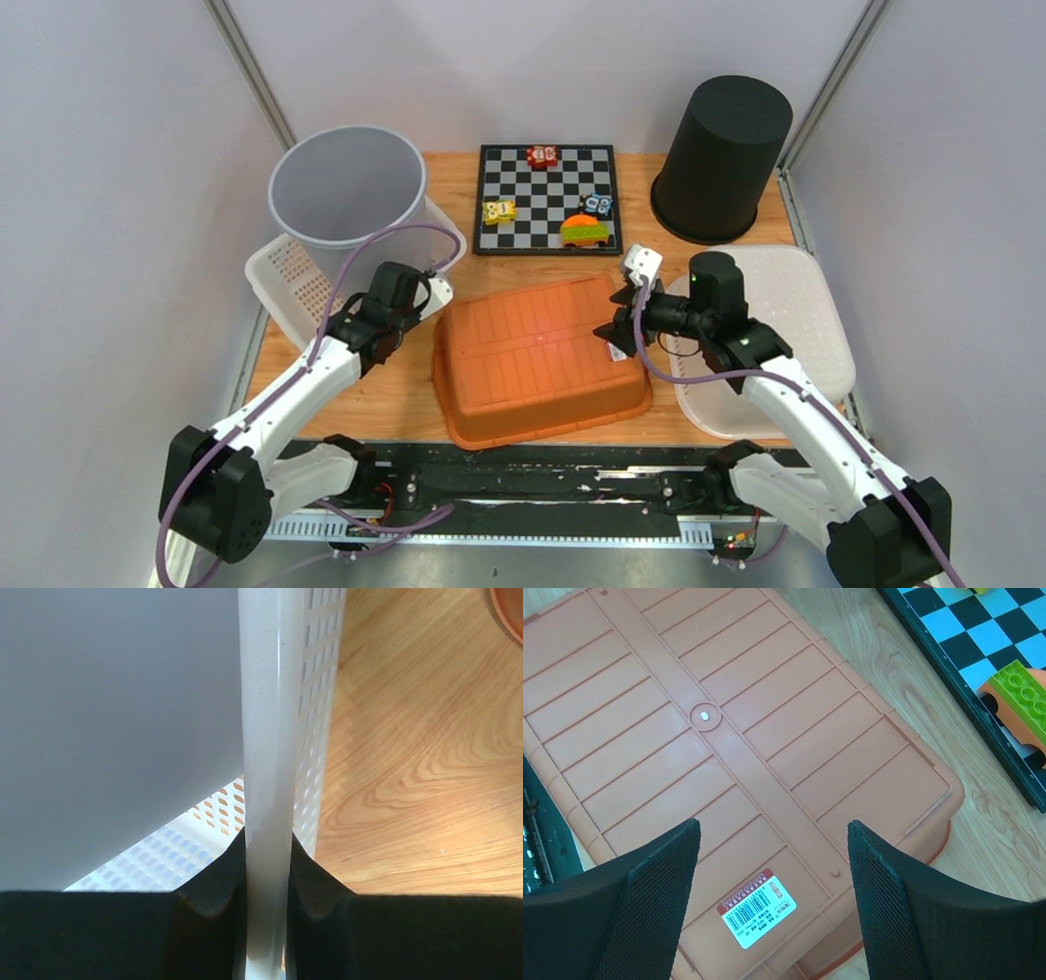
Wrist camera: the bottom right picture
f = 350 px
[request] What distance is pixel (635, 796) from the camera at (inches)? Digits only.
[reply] 8.9
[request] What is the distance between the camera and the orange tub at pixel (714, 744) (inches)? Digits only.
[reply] 9.3
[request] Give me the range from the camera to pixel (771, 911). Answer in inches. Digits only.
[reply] 8.2
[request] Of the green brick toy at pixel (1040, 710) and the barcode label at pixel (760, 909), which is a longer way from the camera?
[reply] green brick toy
